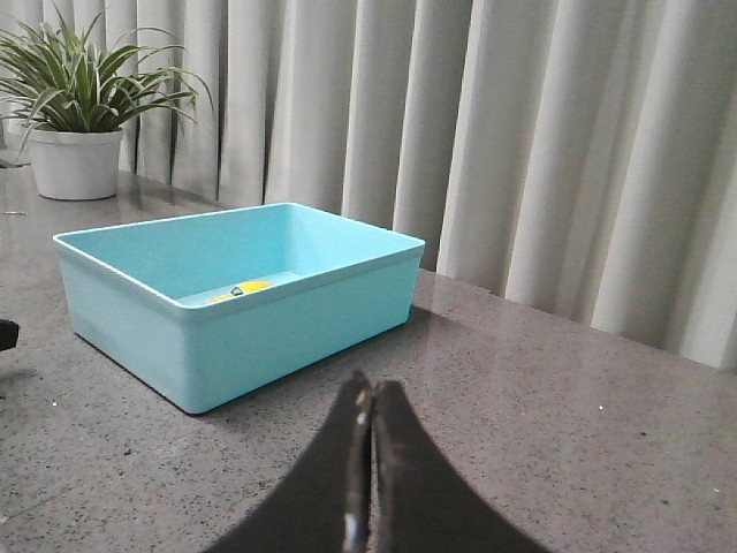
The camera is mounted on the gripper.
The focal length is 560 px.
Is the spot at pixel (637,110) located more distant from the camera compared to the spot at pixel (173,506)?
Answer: Yes
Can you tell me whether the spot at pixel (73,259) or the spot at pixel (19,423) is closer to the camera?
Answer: spot at pixel (19,423)
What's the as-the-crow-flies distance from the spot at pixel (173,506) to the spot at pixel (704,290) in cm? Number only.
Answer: 59.5
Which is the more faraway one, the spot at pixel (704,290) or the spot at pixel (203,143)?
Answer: spot at pixel (203,143)
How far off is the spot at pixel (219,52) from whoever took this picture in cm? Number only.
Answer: 111.1
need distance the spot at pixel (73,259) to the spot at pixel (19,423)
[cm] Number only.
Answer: 16.1
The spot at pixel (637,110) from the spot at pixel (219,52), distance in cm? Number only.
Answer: 79.3
